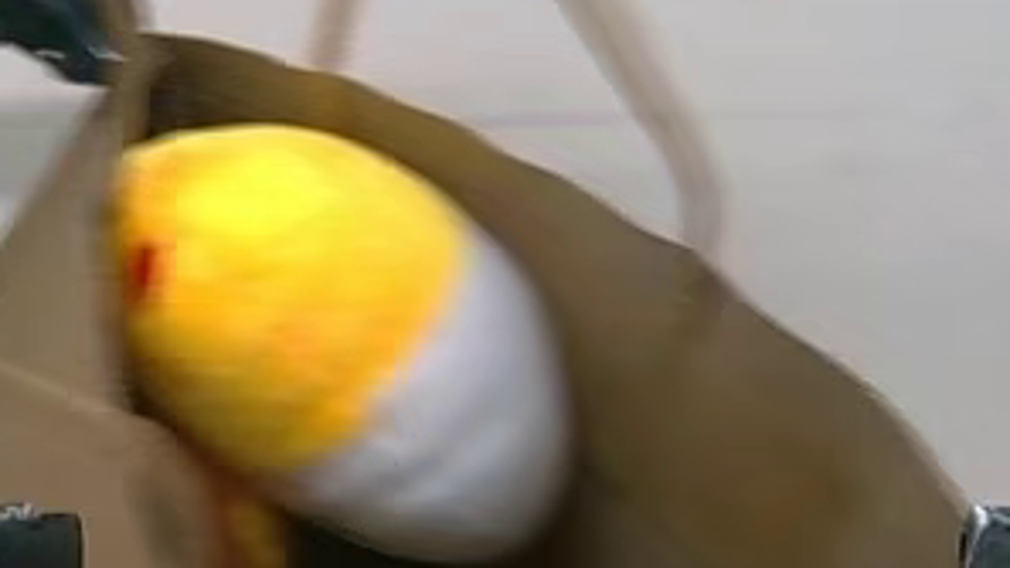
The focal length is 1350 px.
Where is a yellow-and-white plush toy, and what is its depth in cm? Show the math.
Position in the image: (331, 328)
Edges: (115, 223), (569, 450)
Size in pixels = √((569 − 115)² + (450 − 223)²) = 508 px
Actual size ≈ 9.7 cm
Distance = focal length × actual size ÷ size in pixels = 1350 × 9.7 ÷ 508 = 25.8 cm
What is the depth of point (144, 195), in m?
0.238
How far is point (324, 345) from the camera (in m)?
0.236
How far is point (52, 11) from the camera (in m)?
0.274
